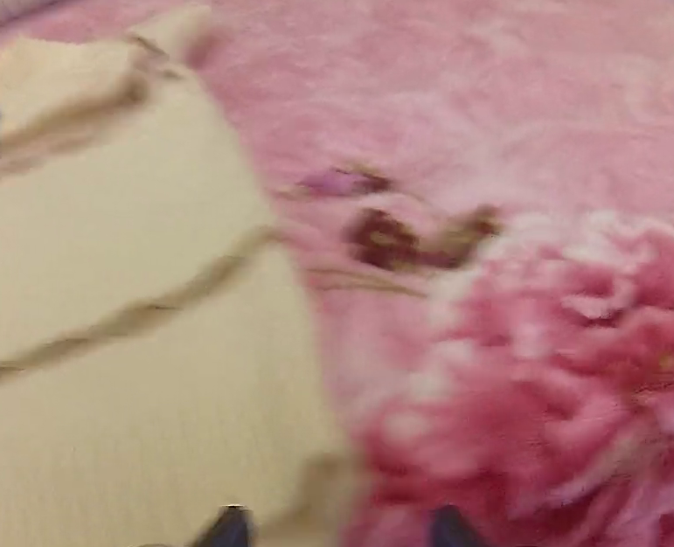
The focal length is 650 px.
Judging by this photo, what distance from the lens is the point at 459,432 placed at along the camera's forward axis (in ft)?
0.665

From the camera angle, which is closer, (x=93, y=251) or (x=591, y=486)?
(x=591, y=486)

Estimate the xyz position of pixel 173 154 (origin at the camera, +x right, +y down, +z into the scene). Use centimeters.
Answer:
(-9.3, -7.1, 36.4)

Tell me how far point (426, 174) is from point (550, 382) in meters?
0.143

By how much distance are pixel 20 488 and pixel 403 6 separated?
0.513 meters

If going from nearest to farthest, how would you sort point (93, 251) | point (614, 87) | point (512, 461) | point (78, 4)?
point (512, 461)
point (93, 251)
point (614, 87)
point (78, 4)

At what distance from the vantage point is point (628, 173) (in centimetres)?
29.4

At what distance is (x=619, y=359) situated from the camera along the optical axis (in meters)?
0.212

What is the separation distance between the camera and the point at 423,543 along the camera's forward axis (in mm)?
187

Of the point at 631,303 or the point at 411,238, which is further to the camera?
the point at 411,238

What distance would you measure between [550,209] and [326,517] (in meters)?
0.170

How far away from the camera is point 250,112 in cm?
42.4

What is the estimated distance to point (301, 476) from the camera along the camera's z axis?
0.195 m

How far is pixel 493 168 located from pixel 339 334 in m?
0.131

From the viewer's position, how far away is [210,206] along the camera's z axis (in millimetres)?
316

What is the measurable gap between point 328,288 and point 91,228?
0.143 m

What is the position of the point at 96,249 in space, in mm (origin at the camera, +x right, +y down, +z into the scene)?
(-120, -14, 310)

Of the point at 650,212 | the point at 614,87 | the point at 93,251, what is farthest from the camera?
the point at 614,87

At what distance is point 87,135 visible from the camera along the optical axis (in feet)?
1.347

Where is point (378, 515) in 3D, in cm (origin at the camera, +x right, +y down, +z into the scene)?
(1.3, 7.4, 19.0)

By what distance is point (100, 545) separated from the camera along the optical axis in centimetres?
18.6

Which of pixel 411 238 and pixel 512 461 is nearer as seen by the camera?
pixel 512 461

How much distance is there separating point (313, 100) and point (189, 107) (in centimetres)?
8.0
